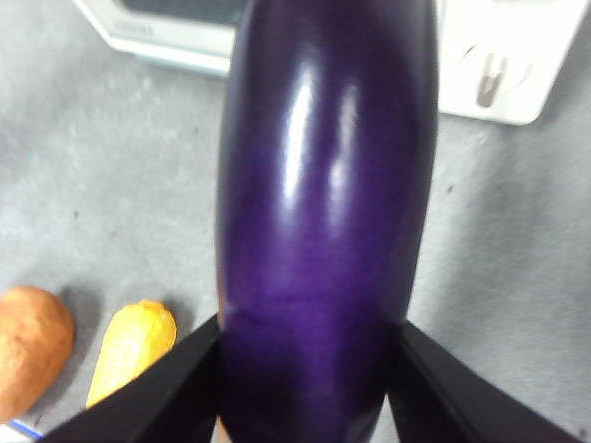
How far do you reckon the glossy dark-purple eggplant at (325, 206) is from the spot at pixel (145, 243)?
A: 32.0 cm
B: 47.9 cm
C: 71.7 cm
A
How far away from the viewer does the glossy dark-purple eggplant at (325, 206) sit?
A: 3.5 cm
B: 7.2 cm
B
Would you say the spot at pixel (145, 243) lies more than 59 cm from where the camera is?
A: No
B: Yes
A
